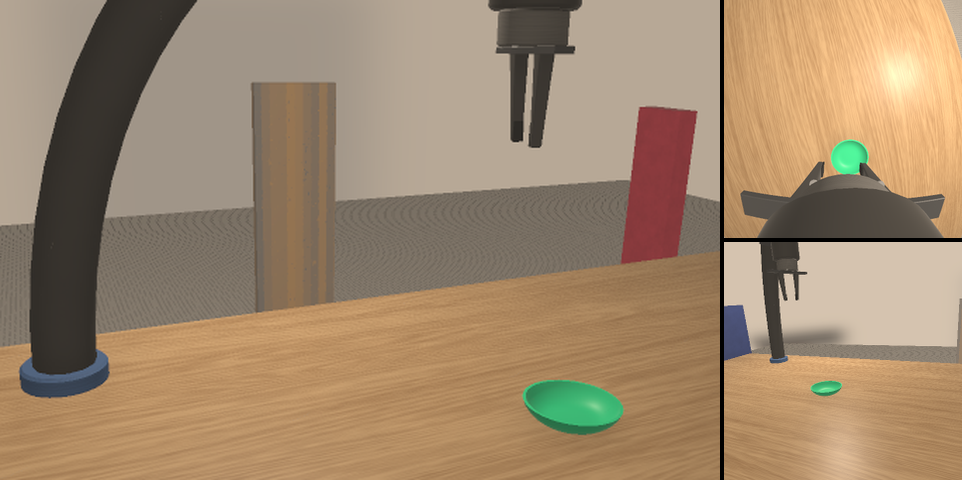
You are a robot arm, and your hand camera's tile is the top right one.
What's the z-distance of pixel <770, 17> from the camera (millimeters)?
Answer: 403
From the camera, how far is pixel <745, 130> (millimeters)?
Answer: 439
How far is the bowl at <849, 157> from pixel <945, 110> (millimeters)?
Answer: 309
What's the distance to the bowl at <849, 157> from the camera position (millimeters)?
Answer: 449
